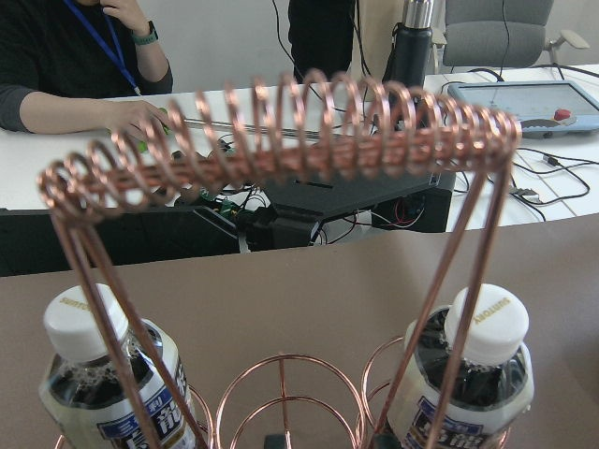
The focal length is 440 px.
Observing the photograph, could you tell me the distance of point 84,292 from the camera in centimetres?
9.0

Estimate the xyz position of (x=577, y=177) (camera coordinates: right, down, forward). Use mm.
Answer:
(504, -91, 790)

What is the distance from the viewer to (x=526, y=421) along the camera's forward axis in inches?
14.17

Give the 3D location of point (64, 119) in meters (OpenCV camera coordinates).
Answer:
(-0.490, -0.224, 0.903)

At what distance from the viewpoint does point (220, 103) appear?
1036 mm

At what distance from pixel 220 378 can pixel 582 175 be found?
0.750m

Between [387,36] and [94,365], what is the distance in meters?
0.910

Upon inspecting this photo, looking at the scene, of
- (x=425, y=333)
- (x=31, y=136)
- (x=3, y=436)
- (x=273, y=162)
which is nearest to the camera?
(x=273, y=162)

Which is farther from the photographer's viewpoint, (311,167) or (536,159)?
(536,159)

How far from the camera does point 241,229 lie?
2.005 ft

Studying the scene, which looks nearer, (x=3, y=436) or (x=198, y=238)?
(x=3, y=436)

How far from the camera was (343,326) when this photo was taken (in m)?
0.431

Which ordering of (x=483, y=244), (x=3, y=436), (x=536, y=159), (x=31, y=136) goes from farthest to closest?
(x=31, y=136), (x=536, y=159), (x=3, y=436), (x=483, y=244)

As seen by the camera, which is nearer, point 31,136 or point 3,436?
point 3,436

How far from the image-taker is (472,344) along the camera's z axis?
17.9 cm

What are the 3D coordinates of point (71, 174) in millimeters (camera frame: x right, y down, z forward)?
(-41, -10, 79)

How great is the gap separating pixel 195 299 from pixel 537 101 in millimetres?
883

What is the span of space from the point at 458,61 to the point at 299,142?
2097 millimetres

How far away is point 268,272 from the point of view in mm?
486

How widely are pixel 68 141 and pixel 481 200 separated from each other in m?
0.822

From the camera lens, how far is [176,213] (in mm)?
497

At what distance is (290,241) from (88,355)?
0.355 meters

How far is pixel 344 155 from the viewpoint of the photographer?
8.0cm
